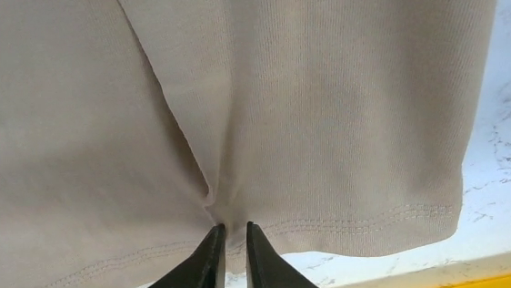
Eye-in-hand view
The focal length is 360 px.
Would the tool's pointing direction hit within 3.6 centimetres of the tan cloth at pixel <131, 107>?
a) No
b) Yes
a

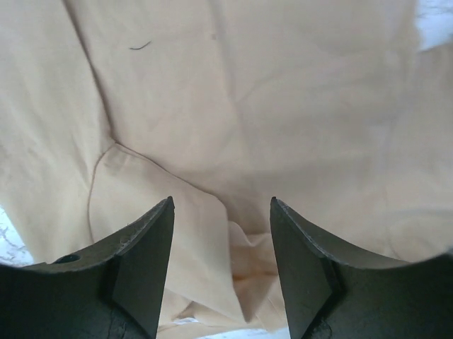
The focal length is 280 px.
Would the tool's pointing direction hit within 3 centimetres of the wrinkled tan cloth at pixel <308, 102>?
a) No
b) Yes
a

